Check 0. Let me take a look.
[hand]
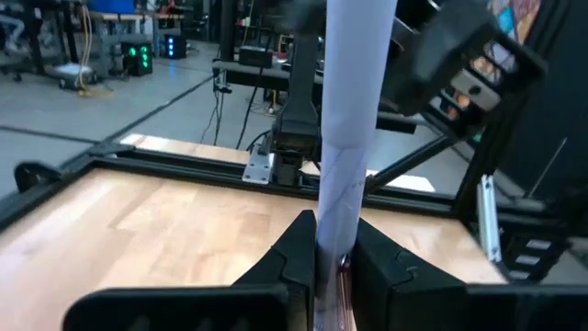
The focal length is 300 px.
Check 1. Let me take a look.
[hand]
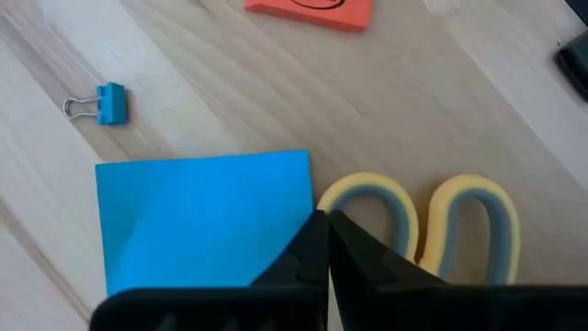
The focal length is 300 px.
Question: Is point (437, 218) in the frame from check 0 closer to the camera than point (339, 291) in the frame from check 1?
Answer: No.

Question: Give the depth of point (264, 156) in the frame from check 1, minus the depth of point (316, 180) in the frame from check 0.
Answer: -19.8 in.

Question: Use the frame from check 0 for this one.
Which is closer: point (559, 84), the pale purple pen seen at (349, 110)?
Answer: The pale purple pen seen at (349, 110).

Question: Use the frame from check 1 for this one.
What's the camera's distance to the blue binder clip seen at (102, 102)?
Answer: 4.2 in.

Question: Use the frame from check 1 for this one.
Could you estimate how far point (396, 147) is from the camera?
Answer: 4.2 in.

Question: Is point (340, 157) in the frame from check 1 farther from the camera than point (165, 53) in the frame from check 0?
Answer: No.

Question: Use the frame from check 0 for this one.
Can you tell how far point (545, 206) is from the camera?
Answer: 26.2 in.

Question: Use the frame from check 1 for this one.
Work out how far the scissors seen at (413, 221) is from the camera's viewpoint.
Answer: 3.9 in.

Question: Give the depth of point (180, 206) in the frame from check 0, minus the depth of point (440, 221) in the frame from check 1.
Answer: 15.7 in.

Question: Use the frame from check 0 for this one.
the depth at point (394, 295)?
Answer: 2.2 in.

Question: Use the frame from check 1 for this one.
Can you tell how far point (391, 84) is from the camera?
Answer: 4.2 in.

